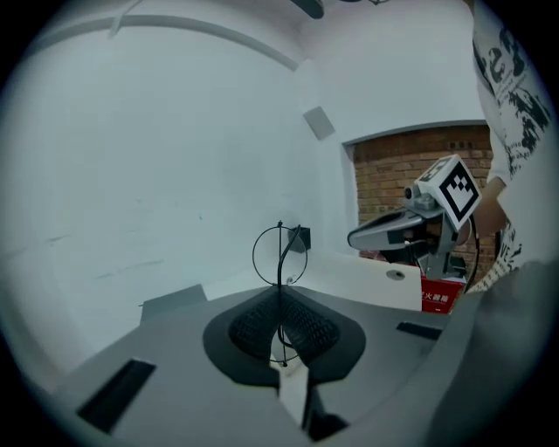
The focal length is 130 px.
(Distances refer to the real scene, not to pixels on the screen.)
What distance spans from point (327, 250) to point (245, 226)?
754 mm

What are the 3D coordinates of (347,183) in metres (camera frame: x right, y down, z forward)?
(0.503, -0.292, 0.892)

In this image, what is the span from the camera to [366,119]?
0.67 meters

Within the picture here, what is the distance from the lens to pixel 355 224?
1011 mm

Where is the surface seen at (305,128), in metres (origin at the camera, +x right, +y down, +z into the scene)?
(0.180, -0.655, 0.790)

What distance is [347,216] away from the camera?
2.962ft

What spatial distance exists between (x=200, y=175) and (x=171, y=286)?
0.42 meters

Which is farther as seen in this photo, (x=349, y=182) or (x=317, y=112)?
(x=349, y=182)

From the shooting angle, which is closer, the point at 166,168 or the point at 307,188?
the point at 166,168

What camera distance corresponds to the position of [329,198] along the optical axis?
94.8 centimetres

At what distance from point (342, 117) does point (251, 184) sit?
87.6 centimetres

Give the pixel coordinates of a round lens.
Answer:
[279,255]

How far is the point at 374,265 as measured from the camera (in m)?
0.46

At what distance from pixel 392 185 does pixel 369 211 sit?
0.27 meters

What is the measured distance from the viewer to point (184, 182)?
395mm

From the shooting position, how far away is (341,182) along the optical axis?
0.87 meters

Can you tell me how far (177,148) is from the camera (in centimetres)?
36.3
